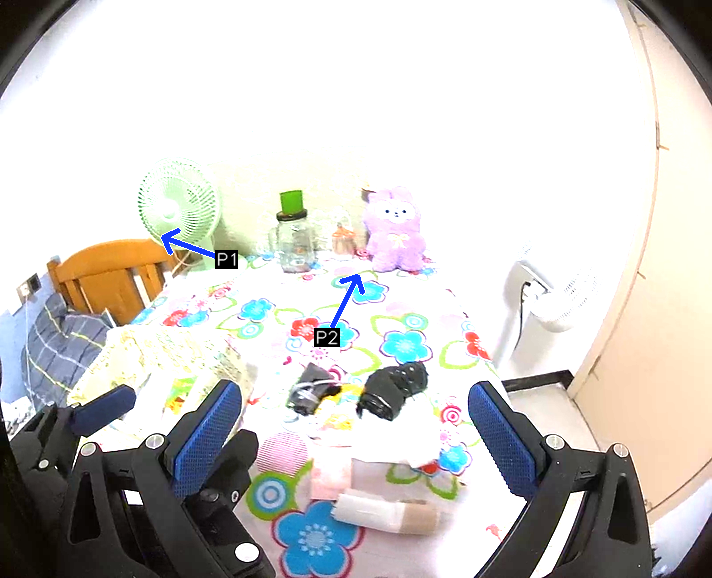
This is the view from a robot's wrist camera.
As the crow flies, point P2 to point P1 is 0.450m.
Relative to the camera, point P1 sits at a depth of 0.485m.
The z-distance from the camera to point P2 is 0.602m.
